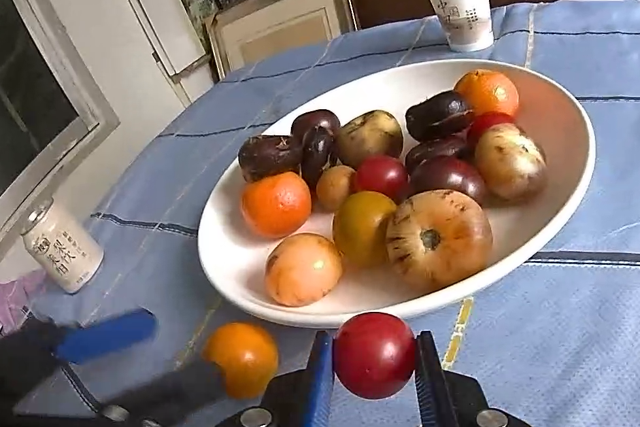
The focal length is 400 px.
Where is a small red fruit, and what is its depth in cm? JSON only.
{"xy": [374, 354], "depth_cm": 11.5}
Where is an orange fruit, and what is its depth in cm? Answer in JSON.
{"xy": [242, 359], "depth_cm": 17.7}
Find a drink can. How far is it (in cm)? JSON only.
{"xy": [63, 251], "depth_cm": 31.2}
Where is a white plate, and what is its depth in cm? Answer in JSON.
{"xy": [576, 182], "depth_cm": 17.2}
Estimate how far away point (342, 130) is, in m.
0.265
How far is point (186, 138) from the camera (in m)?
0.514
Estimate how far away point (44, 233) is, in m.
0.295
